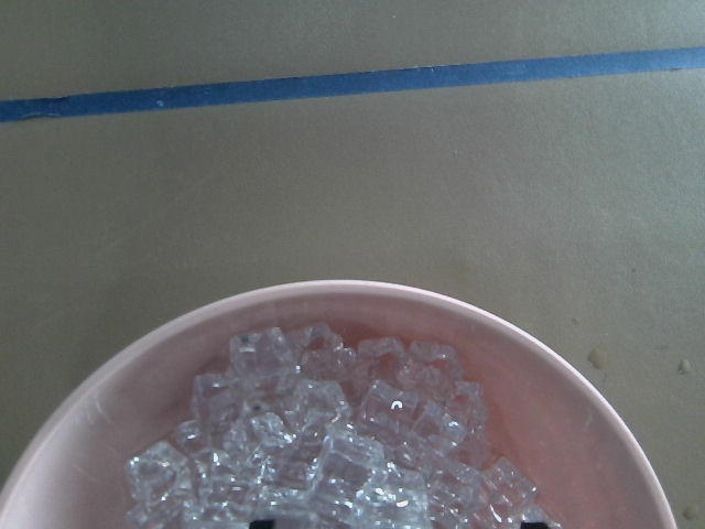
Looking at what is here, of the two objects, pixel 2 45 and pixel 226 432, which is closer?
pixel 226 432

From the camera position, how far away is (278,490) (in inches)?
7.49

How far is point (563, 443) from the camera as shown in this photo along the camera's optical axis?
0.177 meters

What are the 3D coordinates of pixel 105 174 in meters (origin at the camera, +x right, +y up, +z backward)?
(-0.116, 0.041, -0.238)

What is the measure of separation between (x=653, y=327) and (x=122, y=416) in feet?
0.786

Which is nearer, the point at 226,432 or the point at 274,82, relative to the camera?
the point at 226,432

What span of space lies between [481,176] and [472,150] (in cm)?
1.4

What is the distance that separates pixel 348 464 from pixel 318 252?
0.096 m

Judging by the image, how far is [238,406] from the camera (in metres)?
0.192

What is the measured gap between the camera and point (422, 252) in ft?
0.803

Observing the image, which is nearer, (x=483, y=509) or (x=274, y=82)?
(x=483, y=509)

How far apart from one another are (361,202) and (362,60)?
68mm

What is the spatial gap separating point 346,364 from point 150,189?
0.412ft

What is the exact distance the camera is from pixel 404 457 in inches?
7.69

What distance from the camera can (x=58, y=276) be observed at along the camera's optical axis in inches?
9.29

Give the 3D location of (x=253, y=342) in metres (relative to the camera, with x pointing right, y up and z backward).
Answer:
(-0.037, -0.029, -0.186)

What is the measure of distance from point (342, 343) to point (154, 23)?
175 mm

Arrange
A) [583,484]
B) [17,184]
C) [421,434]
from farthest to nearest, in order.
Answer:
[17,184] > [421,434] > [583,484]

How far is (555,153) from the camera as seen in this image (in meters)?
0.249

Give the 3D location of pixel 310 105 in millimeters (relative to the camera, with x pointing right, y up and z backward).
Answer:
(-21, 75, -243)

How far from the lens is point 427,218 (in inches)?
9.64

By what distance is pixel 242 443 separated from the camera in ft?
0.631

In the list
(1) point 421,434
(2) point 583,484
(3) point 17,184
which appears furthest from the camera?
(3) point 17,184
